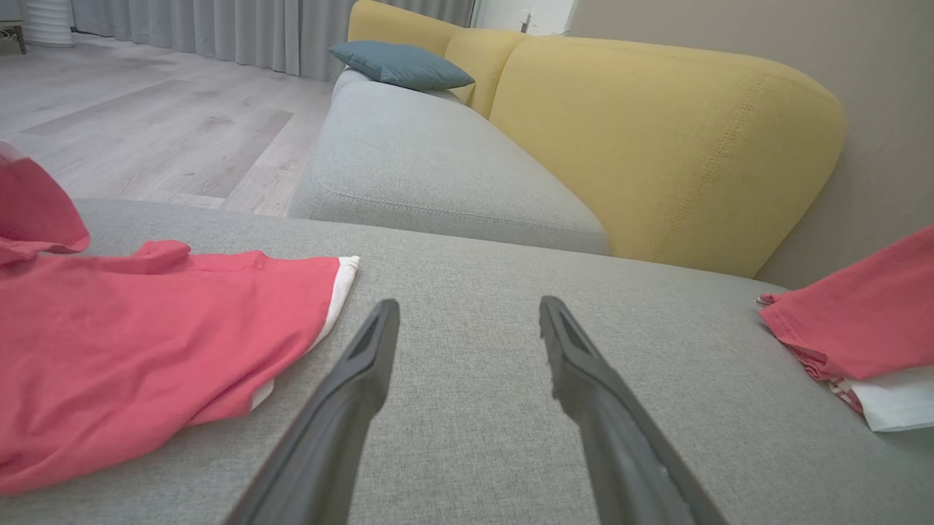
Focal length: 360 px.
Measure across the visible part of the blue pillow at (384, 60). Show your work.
Actual span ≈ 64.9 cm
Endpoints: (330, 48), (473, 81)
Apparent span = √((473 - 330)² + (81 - 48)²) = 147 px
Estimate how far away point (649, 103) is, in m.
0.671
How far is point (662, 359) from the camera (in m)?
0.276
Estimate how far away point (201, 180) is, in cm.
111.3
